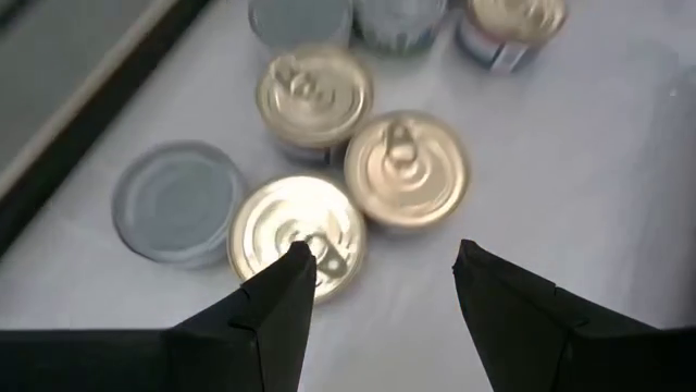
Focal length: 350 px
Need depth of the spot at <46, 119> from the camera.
about 0.254 meters
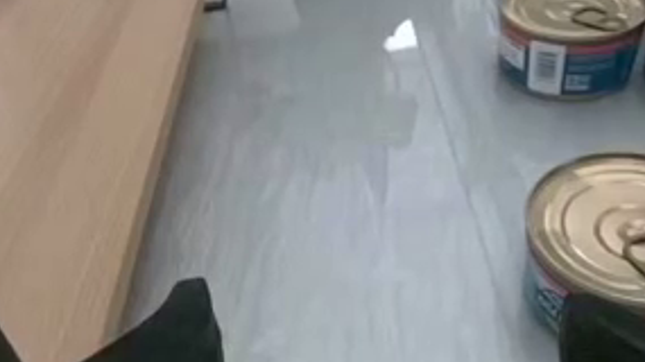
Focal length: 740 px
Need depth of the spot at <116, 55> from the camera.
about 0.433 meters
